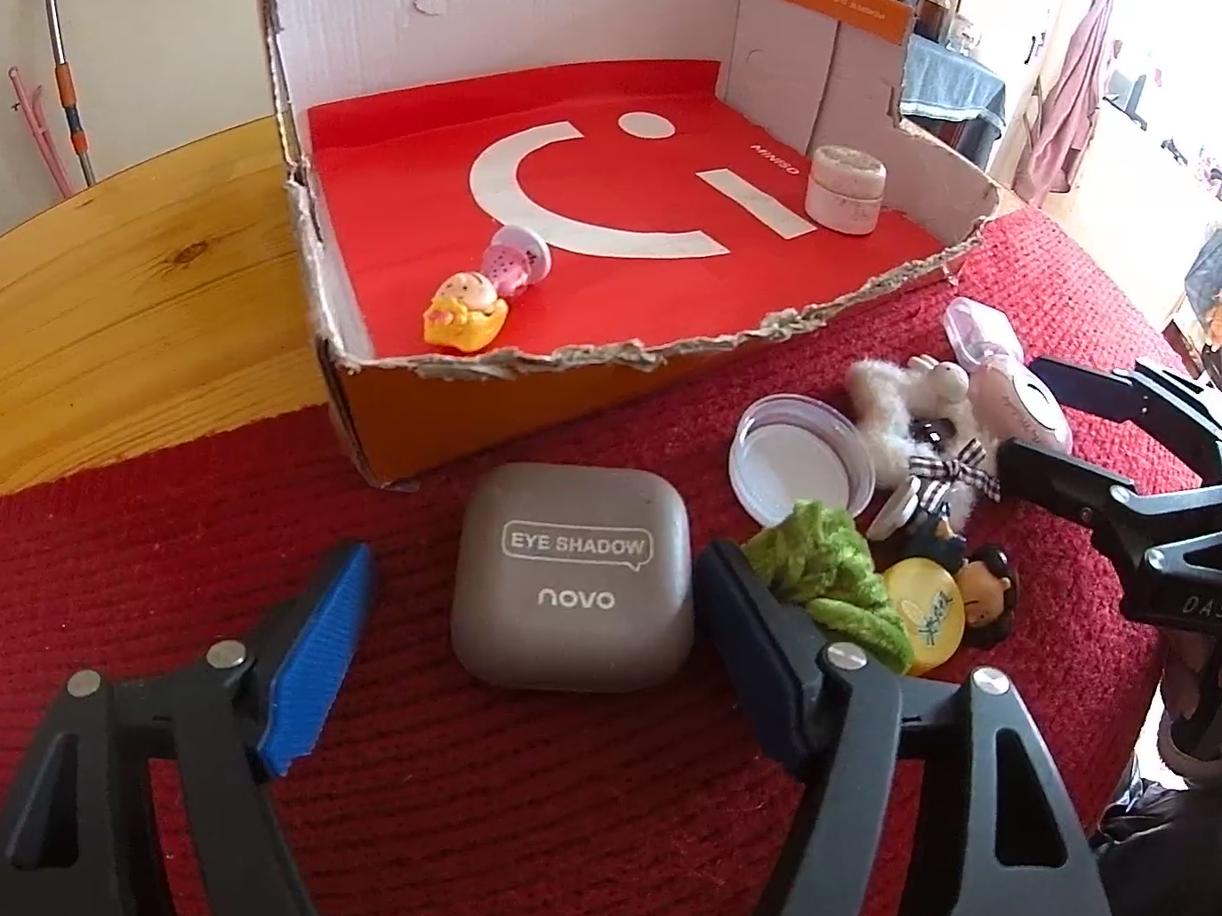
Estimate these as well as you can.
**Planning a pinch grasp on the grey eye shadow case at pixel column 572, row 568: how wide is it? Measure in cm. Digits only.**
4.5

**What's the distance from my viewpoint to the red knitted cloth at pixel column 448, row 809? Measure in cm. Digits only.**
8.5

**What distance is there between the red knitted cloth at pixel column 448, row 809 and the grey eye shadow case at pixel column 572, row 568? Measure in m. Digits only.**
0.056

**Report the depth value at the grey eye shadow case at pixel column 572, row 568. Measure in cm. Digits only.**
9.9

